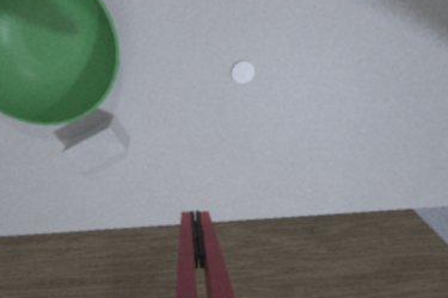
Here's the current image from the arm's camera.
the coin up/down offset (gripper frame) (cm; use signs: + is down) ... -2.8
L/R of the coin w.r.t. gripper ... right
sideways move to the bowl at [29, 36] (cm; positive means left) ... 15.5
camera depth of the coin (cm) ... 32.3
